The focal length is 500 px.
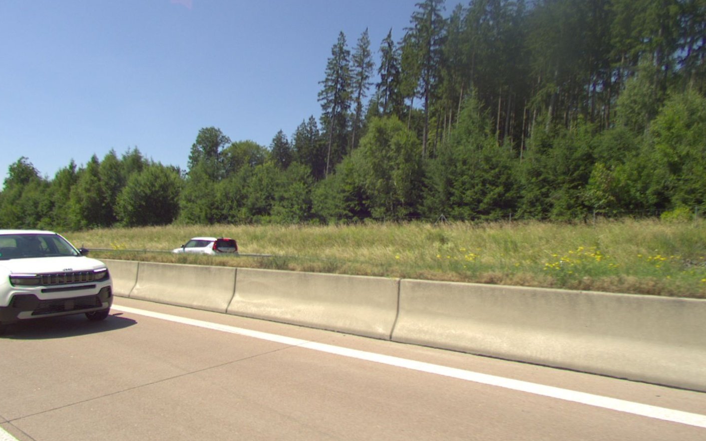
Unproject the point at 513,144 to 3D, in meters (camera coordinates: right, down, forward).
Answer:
(15.61, -7.29, 50.58)

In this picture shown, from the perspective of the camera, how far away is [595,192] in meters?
36.0

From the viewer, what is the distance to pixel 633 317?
5.31 m

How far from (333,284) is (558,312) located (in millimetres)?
3208

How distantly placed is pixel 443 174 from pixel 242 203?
2547 centimetres

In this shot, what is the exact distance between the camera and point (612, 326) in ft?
17.7

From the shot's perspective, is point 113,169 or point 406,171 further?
point 113,169

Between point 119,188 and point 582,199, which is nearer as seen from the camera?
point 582,199

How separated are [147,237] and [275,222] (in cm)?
1536

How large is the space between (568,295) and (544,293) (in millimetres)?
259

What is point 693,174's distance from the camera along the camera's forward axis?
3541 cm

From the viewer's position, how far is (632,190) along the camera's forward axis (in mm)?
34705

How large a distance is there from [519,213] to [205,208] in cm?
3814

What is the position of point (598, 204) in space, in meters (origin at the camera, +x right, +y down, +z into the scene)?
(16.59, -1.05, 35.53)

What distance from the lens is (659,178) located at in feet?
112

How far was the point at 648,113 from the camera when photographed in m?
41.9

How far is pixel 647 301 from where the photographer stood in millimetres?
5277

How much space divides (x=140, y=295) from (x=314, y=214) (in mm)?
43091

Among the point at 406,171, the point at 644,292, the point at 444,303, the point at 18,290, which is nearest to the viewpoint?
the point at 644,292

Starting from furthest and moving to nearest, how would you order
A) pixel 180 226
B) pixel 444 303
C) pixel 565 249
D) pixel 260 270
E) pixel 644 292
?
pixel 180 226 → pixel 565 249 → pixel 260 270 → pixel 444 303 → pixel 644 292

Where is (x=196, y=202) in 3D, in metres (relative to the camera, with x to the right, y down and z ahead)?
(-20.54, -2.36, 63.72)

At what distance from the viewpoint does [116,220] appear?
7284 centimetres
